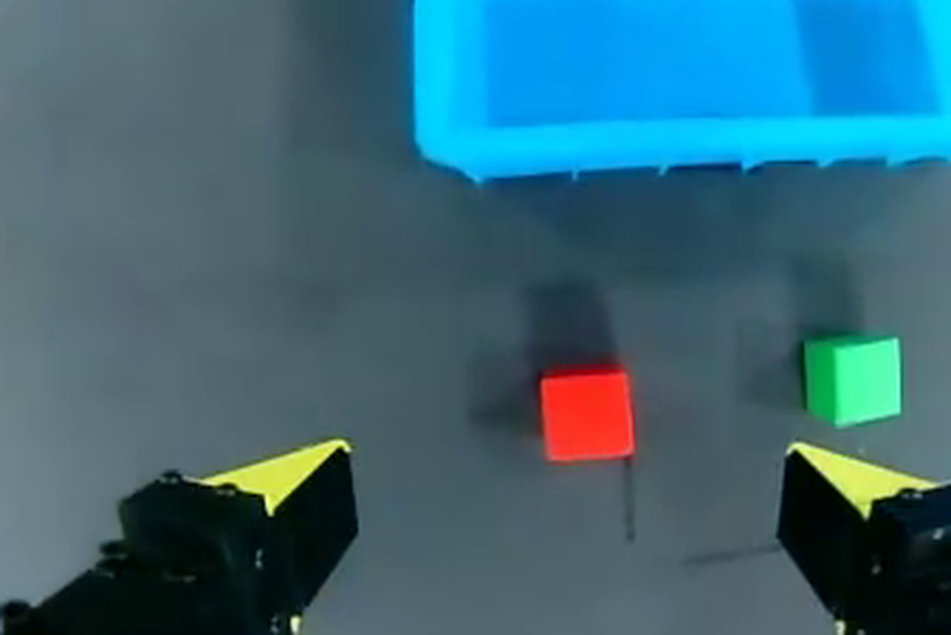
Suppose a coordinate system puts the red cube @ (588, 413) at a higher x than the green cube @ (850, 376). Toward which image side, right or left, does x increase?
left

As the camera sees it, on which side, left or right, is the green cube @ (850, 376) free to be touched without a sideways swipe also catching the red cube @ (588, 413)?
right

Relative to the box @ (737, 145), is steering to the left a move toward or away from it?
away from

